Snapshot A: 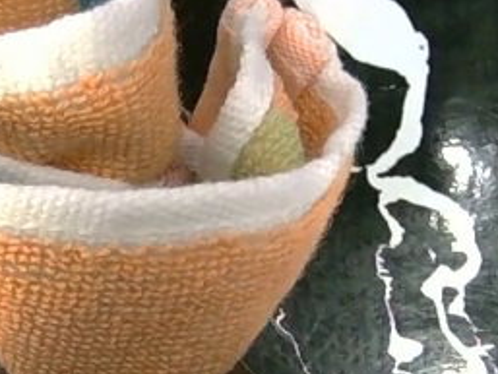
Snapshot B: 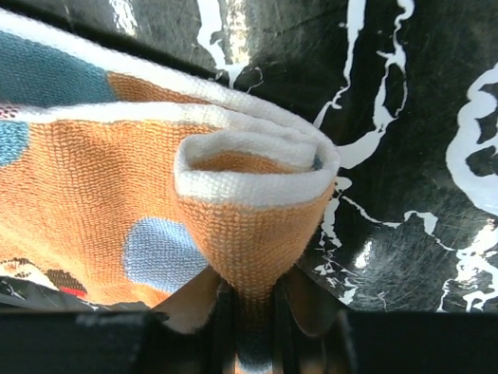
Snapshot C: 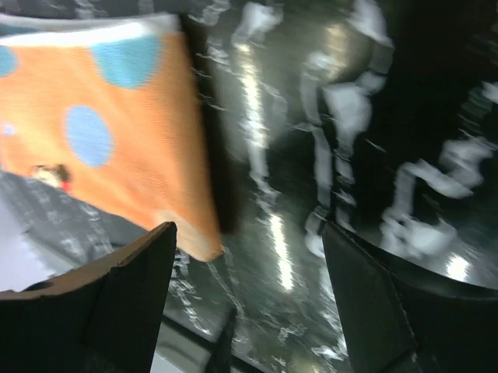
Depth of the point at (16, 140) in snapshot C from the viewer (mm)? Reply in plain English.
I'd estimate 256 mm.
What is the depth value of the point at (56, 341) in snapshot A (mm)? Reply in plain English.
92 mm.
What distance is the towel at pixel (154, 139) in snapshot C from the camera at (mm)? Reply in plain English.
Approximately 161 mm.
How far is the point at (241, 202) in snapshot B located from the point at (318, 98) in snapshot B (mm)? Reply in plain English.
38 mm or so.
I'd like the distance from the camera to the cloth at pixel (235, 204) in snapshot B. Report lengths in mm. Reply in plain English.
85 mm.
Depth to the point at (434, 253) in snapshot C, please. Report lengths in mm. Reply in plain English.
Around 126 mm.
